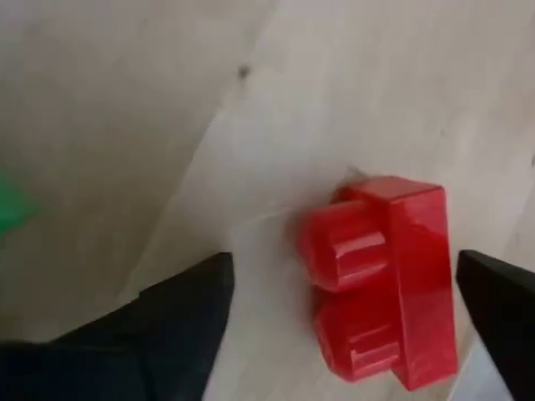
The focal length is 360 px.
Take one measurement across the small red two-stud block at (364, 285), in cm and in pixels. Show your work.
Actual size ≈ 4.6 cm
Edges: (312, 290), (450, 279)
Size in the image = √((450 − 312)² + (290 − 279)²) = 138 px
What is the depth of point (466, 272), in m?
0.10
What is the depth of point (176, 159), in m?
0.10
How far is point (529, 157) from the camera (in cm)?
16.4
